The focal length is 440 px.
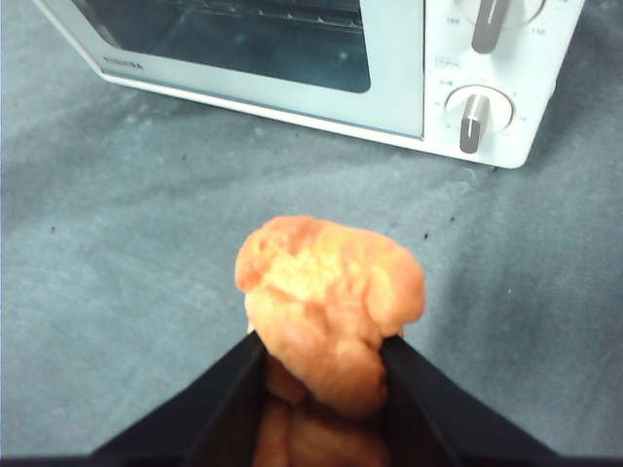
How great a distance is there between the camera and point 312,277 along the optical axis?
0.330 ft

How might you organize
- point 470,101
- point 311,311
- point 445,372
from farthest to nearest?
point 445,372, point 470,101, point 311,311

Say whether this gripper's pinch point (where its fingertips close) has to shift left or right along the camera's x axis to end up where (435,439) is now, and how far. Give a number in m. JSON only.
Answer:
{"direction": "right", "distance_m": 0.018}

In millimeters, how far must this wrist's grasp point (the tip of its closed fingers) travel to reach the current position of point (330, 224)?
33

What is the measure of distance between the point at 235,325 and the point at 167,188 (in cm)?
13.7

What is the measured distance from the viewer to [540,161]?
12.26 inches

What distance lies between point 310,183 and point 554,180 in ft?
0.568

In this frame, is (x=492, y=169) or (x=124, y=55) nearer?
(x=492, y=169)

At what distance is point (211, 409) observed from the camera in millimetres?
79

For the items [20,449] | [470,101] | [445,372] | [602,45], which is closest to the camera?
[470,101]

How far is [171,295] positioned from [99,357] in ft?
0.212

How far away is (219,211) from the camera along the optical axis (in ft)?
1.137

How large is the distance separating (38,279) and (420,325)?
0.298 metres

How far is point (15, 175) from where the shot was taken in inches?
16.02

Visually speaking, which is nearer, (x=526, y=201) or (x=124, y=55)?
(x=526, y=201)

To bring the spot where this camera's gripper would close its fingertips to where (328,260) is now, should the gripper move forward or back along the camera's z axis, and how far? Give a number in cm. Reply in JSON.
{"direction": "back", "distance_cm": 2.1}

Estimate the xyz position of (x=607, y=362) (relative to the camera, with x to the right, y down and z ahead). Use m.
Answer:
(0.165, 0.075, 0.251)

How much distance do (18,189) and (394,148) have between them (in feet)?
1.103

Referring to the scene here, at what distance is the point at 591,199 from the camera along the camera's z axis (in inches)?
11.53

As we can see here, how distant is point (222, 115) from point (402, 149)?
0.163 meters

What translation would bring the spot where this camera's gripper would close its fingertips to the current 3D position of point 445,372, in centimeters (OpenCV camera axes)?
(7.5, 5.5, 14.3)

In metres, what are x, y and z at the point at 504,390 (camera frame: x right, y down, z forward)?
(0.107, 0.092, 0.256)

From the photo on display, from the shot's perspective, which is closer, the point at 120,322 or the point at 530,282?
the point at 530,282

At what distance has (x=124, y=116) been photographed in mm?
412

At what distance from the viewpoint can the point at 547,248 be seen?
28.5cm

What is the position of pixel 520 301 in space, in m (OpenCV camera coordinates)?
(0.125, 0.043, 0.275)

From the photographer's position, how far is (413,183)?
1.062 feet
